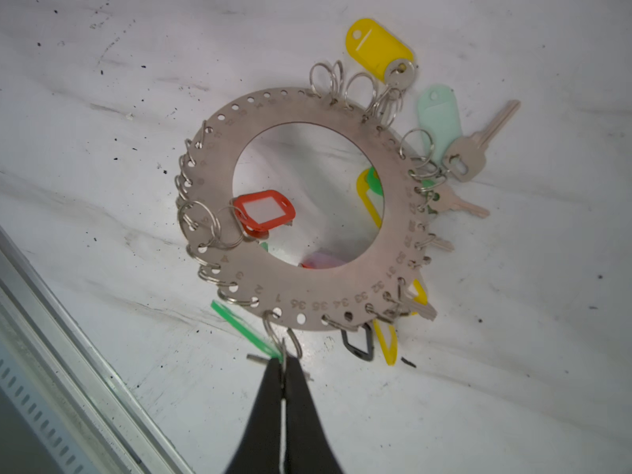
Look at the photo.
the point at (128, 148) → the metal rail seen at (36, 328) length (m)	0.20
the metal rail seen at (36, 328) z-depth (m)	0.23
the point at (222, 181) depth (from camera) (m)	0.13
